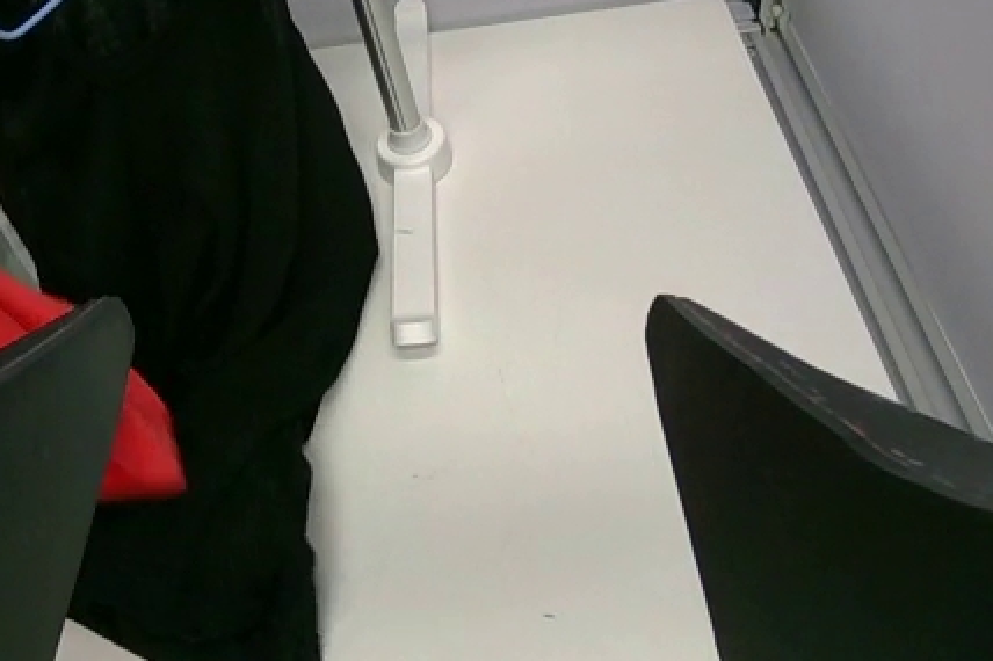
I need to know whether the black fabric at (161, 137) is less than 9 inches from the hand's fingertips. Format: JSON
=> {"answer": false}
